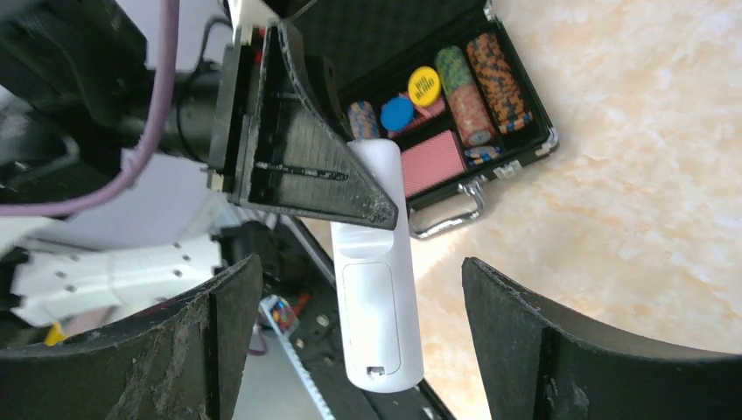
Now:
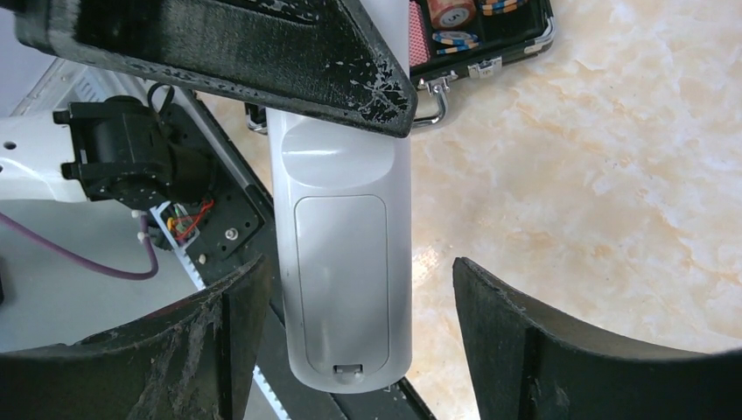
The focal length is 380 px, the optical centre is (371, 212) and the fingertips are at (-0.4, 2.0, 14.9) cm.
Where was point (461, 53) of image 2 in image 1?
[487, 162]
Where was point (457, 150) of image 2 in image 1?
[497, 235]
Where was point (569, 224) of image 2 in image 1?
[605, 288]
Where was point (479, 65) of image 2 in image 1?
[501, 168]
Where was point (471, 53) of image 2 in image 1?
[494, 161]
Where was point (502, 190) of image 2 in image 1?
[540, 264]
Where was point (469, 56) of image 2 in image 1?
[493, 163]
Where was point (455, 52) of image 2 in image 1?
[481, 162]
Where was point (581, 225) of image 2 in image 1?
[616, 288]
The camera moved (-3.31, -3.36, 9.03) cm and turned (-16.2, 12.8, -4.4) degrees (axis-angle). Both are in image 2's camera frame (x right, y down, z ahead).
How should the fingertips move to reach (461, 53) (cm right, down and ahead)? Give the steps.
Match in image 1: (487, 162)
Lens distortion: small
Corrected for the turn = (487, 162) rotated by (16.2, -12.8, 4.4) degrees = (411, 56)
Shift in x = 411 - 461 = -50 px
Pixels from centre = 411 - 371 = 40 px
Depth = (focal length * move right - pixels from centre * move ahead) / shift = (380 * (-3.31) - 40 * 9.03) / (-50) = (-1257.8 - 361.2) / (-50) = -1619 / (-50) = 32.4 cm
Right of the camera = (x - centre x) * depth / focal length = (461 - 371) * 32.4 / 380 = 7.7 cm
Down from the camera = (y - centre y) * depth / focal length = (53 - 212) * 32.4 / 380 = -13.6 cm
From the fingertips = (right, down, depth) - fingertips = (7.7, -13.6, 32.4) - (-0.4, 2.0, 14.9) = (8.1, -15.6, 17.5) cm
Is that point where the fingertips would close? no
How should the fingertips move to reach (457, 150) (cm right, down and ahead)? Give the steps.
Match in image 1: (497, 235)
Lens distortion: small
Corrected for the turn = (497, 235) rotated by (16.2, -12.8, 4.4) degrees = (411, 133)
Shift in x = 411 - 457 = -46 px
Pixels from centre = 411 - 371 = 40 px
Depth = (focal length * move right - pixels from centre * move ahead) / shift = (380 * (-3.31) - 40 * 9.03) / (-46) = (-1257.8 - 361.2) / (-46) = -1619 / (-46) = 35.2 cm
Right of the camera = (x - centre x) * depth / focal length = (457 - 371) * 35.2 / 380 = 8.0 cm
Down from the camera = (y - centre y) * depth / focal length = (150 - 212) * 35.2 / 380 = -5.7 cm
From the fingertips = (right, down, depth) - fingertips = (8.0, -5.7, 35.2) - (-0.4, 2.0, 14.9) = (8.4, -7.7, 20.3) cm
Is that point where the fingertips would close? no
